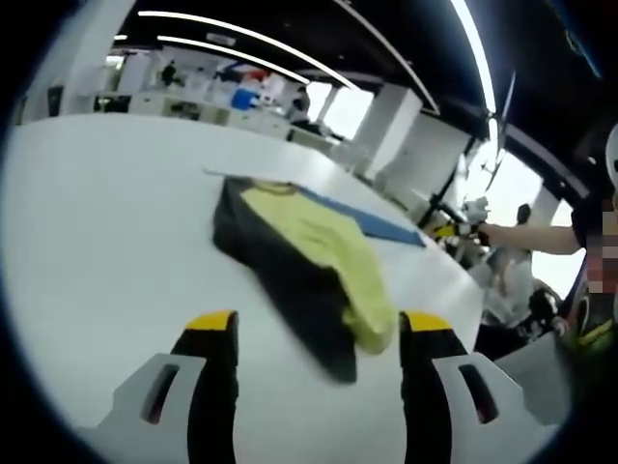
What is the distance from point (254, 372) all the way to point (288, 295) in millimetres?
104

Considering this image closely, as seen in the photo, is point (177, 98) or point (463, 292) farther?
point (177, 98)

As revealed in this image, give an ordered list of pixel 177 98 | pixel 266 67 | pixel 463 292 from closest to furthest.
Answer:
pixel 463 292 < pixel 177 98 < pixel 266 67

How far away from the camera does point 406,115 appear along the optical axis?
12.185 ft

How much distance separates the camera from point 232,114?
6.128 ft

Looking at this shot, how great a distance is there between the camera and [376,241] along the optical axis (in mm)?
470

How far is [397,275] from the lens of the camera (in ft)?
1.230

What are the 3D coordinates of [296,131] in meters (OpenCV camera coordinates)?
(-0.286, -1.366, 2.710)

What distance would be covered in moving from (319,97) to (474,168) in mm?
4894

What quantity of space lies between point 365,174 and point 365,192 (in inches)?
129.41

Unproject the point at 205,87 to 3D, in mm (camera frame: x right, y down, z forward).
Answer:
(-1183, -1481, 1557)

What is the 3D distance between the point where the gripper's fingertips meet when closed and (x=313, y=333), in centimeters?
9.5

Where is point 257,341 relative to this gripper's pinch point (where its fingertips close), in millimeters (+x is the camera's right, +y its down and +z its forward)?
(-53, 55, 39)

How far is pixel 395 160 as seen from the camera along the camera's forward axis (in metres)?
4.699

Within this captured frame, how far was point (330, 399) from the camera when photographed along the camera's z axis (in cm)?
13.8

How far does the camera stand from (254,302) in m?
0.200

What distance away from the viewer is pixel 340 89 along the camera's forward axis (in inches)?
205.17

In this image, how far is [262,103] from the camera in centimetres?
495.0

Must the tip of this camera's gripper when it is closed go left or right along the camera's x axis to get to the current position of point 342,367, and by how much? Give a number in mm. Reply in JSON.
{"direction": "right", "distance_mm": 28}

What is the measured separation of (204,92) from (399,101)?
12.143 feet

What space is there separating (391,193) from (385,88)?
250.8 centimetres

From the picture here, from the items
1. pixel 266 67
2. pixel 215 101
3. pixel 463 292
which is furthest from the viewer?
pixel 266 67

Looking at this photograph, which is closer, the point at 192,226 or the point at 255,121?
the point at 192,226

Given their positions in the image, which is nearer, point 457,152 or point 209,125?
point 209,125

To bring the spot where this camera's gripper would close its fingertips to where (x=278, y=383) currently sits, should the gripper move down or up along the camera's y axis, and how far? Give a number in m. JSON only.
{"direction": "down", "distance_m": 0.083}

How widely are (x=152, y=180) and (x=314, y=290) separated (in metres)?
0.337

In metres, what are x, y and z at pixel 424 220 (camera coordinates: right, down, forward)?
(0.565, -0.035, 0.977)
